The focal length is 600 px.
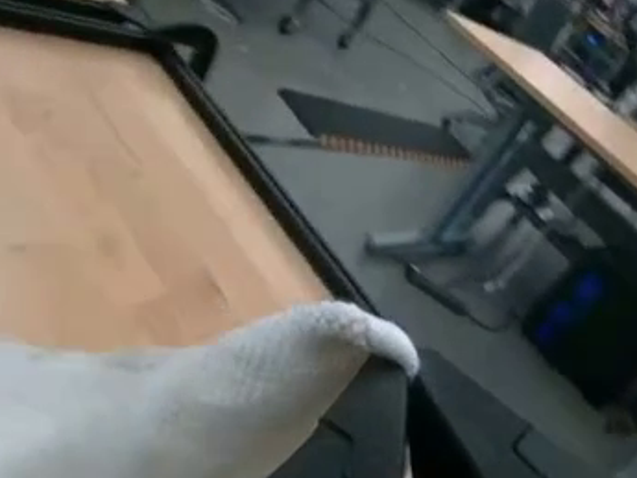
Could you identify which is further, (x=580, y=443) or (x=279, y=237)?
(x=580, y=443)

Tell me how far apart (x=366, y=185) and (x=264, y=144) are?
0.521 m

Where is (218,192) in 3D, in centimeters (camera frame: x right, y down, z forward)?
(-9.7, -4.5, 60.1)

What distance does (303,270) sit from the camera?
570mm

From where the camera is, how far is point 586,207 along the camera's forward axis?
2502 mm

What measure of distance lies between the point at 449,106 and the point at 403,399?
457.1 centimetres

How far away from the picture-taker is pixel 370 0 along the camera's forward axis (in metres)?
4.453

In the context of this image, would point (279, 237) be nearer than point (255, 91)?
Yes

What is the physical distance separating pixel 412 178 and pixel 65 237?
281.9 centimetres

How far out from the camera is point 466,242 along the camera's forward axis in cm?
281.6

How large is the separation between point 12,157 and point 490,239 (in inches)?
108.82

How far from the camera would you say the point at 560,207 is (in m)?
2.845

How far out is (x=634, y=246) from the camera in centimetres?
232.5

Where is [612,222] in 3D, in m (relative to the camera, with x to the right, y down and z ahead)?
(1.225, -0.069, 2.432)

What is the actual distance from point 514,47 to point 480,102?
7.515ft

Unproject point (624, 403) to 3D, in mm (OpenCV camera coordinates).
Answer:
(1238, 663, 2313)

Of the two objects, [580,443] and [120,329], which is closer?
[120,329]

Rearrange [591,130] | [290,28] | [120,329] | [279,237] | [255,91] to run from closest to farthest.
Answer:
1. [120,329]
2. [279,237]
3. [591,130]
4. [255,91]
5. [290,28]

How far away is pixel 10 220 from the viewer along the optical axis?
442mm

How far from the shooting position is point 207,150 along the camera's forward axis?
65.0cm

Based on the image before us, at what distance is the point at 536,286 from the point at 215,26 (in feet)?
7.297

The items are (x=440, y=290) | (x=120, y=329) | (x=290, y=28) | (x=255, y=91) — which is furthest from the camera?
(x=290, y=28)

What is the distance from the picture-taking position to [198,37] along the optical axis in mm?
776
